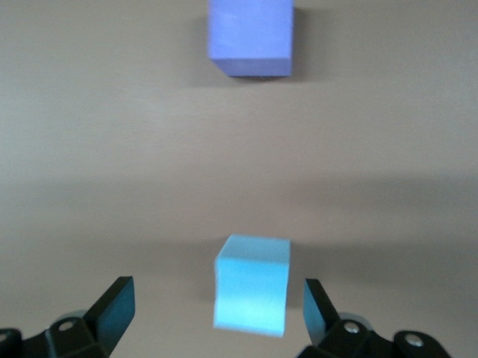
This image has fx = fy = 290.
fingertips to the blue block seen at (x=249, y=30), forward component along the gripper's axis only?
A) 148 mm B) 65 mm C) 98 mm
B)
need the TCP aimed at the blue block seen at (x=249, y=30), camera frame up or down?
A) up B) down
A)
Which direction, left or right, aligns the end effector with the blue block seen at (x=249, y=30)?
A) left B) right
B)
